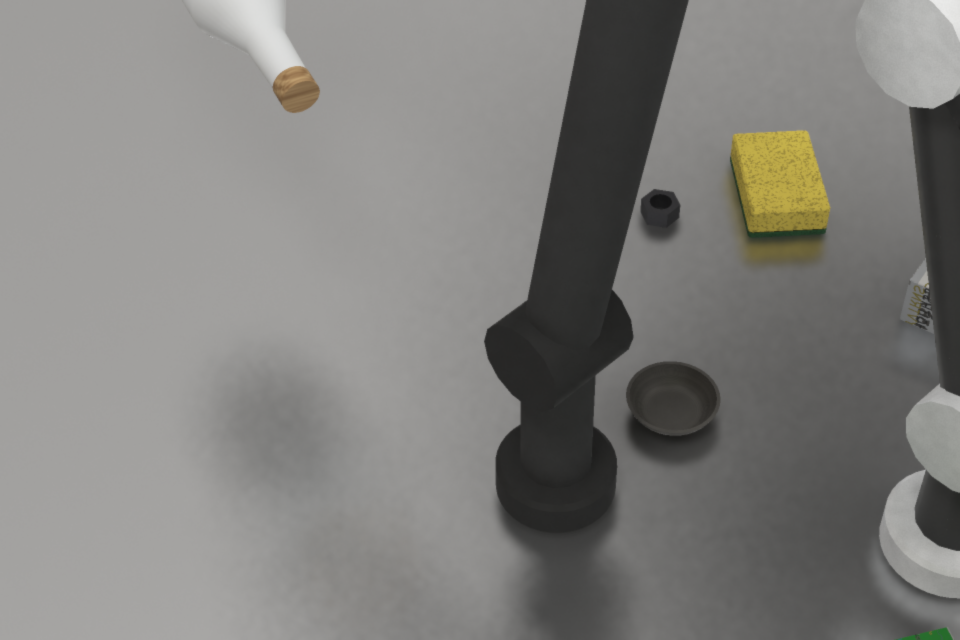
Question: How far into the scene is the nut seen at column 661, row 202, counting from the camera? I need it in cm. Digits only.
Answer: 150

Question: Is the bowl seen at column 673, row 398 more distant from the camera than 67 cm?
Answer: Yes.

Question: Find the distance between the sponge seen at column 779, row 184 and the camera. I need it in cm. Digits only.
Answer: 148

